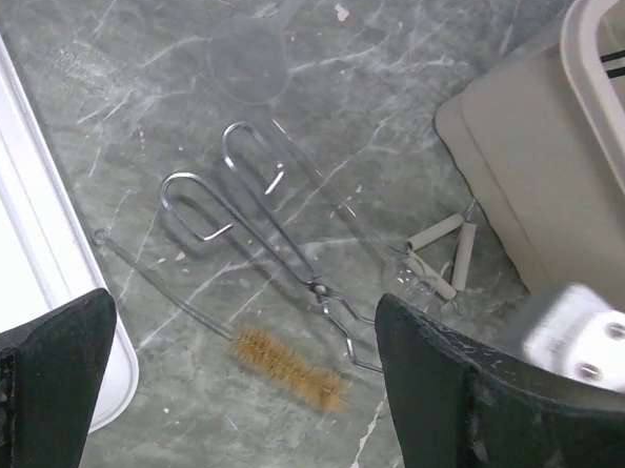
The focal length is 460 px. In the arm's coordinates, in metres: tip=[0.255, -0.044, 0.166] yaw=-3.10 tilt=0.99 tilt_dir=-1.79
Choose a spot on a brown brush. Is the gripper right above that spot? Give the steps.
Brown brush: at (314, 384)
Going straight down, the gripper lands at: (164, 285)
Error right in the image: about 0.101 m
Error up in the image: about -0.068 m
Image right, in the arm's axes = (cos(yaw), sin(yaw)) = (cos(-3.10), sin(-3.10)) = (-0.999, -0.042)
Image up, in the arm's axes = (-sin(yaw), cos(yaw)) = (0.042, -0.999)
Move = error right * image right + error up * image up = 0.101 * (-0.999, -0.042) + (-0.068) * (0.042, -0.999) = (-0.104, 0.064) m
New position = tip + move = (0.255, -0.044) + (-0.104, 0.064) = (0.151, 0.020) m
Distance to move = sqrt((-0.104)^2 + 0.064^2) = 0.122 m
Lined up (within 0.02 m)? 0.122 >= 0.02, so no
